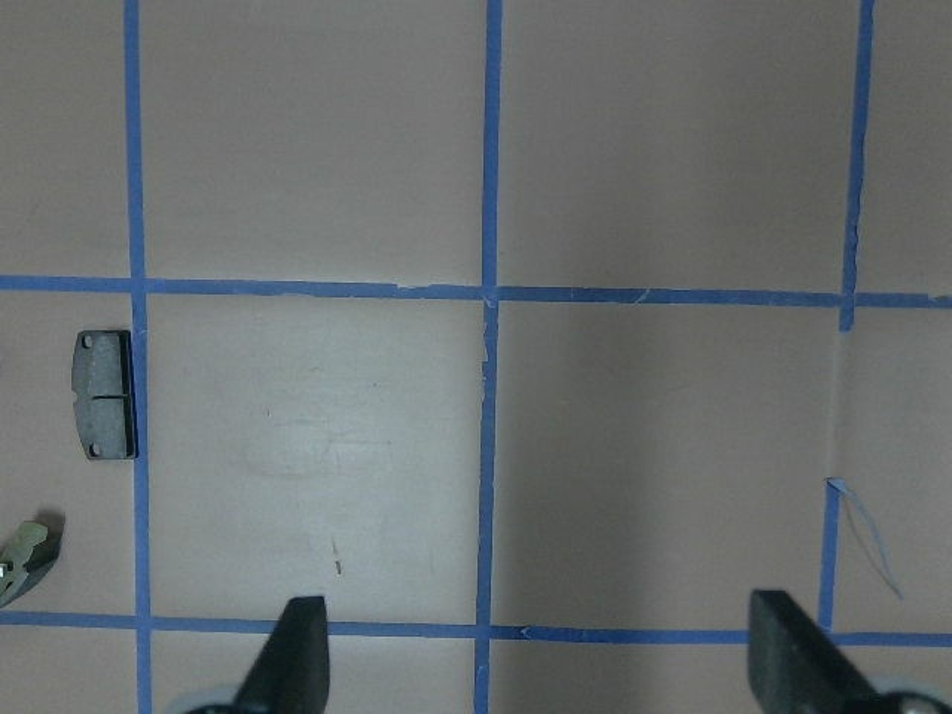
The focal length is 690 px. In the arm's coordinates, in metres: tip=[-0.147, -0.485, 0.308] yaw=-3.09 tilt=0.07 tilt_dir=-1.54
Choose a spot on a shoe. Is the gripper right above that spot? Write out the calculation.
Shoe: pixel (27, 543)
Going straight down, the gripper lands at: (501, 424)
Offset right in the picture ≈ -0.321 m
Offset up in the picture ≈ -0.074 m
Picture right, in the arm's axes = (cos(yaw), sin(yaw)) = (cos(-3.09), sin(-3.09)) = (-0.999, -0.052)
Picture up, in the arm's axes = (-sin(yaw), cos(yaw)) = (0.052, -0.999)
Move = offset right × picture right + offset up × picture up = -0.321 × (-0.999, -0.052) + (-0.074) × (0.052, -0.999) = (0.317, 0.091) m
Goal = tip + move = (-0.147, -0.485) + (0.317, 0.091) = (0.170, -0.394) m
Distance to move = √(0.317² + 0.091²) = 0.330 m
Lined up (within 0.02 m)? 0.330 ≥ 0.02, so no
